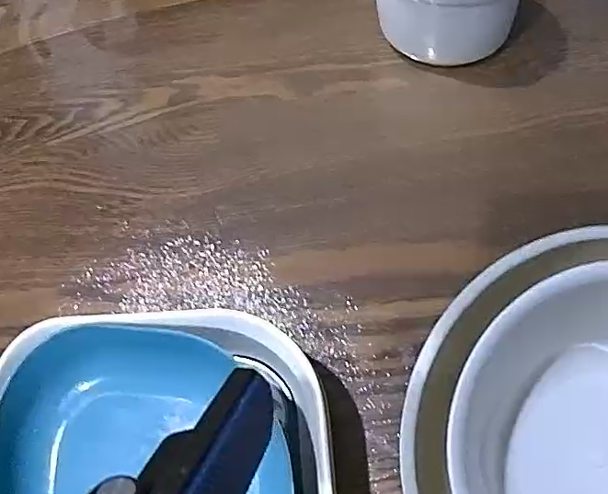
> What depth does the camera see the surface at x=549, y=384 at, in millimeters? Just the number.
187
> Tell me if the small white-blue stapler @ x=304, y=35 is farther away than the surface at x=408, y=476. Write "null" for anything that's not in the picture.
null
